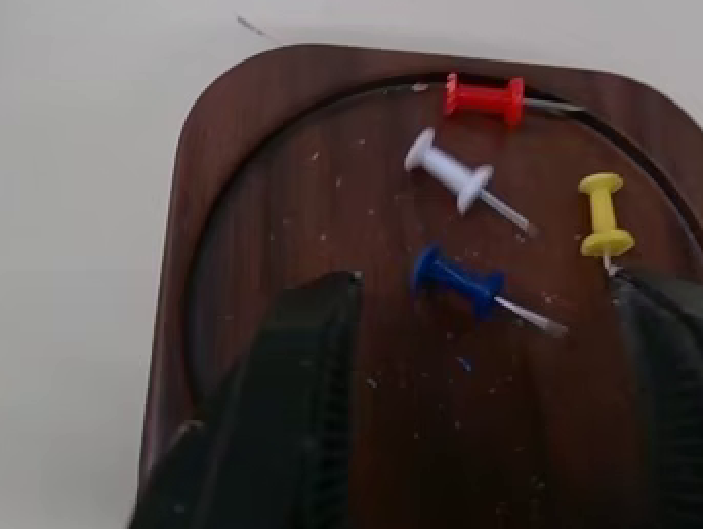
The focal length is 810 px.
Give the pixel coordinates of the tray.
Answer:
[466, 470]

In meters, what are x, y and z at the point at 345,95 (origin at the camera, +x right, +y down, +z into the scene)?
(-0.001, -0.029, 0.136)

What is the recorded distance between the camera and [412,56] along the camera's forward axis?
0.139m

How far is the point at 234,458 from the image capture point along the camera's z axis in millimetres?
66

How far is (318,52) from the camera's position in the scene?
13.7cm

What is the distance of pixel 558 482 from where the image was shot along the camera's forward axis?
0.116 metres

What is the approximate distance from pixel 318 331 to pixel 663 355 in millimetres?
35

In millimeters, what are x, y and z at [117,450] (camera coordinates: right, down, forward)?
(-33, 27, 120)

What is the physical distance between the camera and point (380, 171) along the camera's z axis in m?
0.133

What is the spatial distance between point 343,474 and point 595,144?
85 millimetres

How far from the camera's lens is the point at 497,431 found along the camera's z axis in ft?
0.391

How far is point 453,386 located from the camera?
12.2 centimetres

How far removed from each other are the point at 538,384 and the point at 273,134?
5.8cm

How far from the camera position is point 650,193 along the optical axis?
13.7cm

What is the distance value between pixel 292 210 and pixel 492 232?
0.033 m
